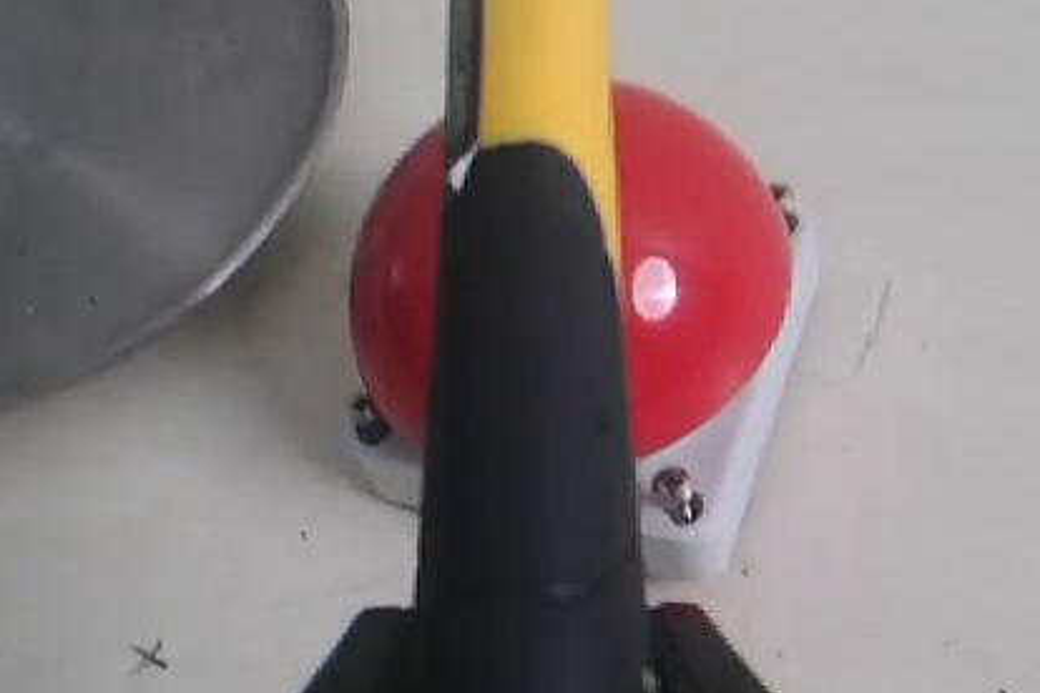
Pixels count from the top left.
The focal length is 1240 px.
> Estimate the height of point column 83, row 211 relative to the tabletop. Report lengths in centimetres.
Its height is 0.0 centimetres.
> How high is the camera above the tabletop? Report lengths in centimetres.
It's 25.0 centimetres up.
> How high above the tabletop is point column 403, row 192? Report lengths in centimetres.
It's 6.7 centimetres up.
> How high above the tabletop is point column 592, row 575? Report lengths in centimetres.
It's 16.3 centimetres up.
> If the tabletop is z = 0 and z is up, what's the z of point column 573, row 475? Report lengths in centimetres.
Its height is 16.5 centimetres.
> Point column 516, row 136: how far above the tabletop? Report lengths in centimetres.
It's 16.8 centimetres up.
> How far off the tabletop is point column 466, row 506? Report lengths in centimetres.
Its height is 16.6 centimetres.
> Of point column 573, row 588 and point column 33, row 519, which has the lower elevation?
Point column 33, row 519 is lower.
